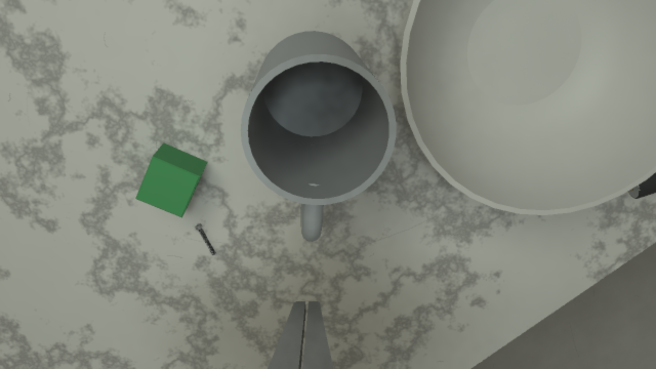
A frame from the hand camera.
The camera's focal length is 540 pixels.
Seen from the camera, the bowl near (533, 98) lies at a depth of 33.5 centimeters.
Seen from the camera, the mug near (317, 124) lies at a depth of 33.4 centimeters.
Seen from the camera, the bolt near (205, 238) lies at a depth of 35.8 centimeters.
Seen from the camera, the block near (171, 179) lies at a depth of 31.5 centimeters.
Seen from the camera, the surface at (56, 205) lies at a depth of 34.8 centimeters.
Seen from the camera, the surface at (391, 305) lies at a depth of 38.8 centimeters.
